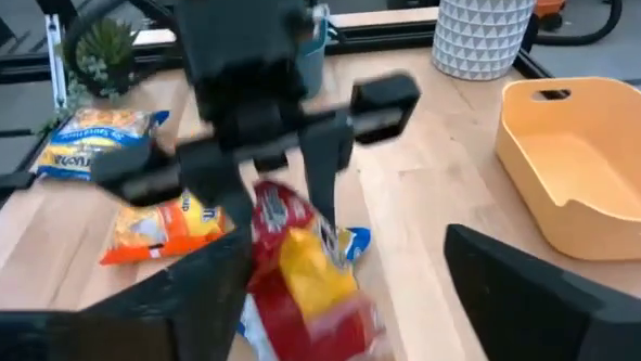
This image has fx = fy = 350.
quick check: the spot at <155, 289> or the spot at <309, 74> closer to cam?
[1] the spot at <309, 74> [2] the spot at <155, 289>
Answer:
2
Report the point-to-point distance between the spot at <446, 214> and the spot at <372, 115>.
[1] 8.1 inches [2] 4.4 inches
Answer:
1
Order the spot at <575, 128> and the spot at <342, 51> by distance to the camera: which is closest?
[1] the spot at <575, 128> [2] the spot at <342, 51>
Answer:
1
